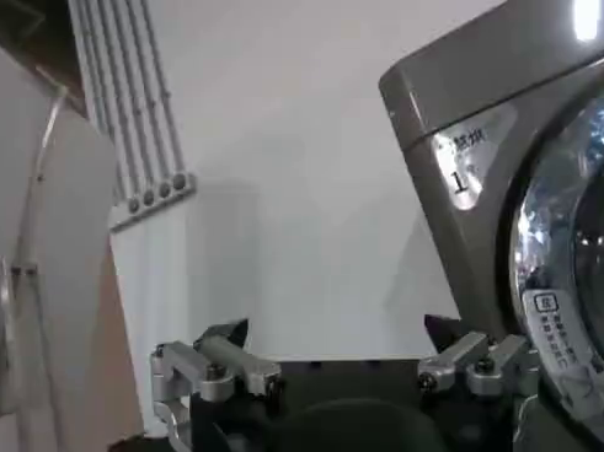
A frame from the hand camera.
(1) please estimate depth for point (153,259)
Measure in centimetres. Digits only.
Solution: 182.9
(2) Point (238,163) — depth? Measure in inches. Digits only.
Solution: 65.4
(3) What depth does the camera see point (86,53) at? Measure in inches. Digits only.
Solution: 85.3
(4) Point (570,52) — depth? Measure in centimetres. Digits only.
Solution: 52.3
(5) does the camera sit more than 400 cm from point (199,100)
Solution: No.
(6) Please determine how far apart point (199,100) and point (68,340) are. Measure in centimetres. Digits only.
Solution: 107.0
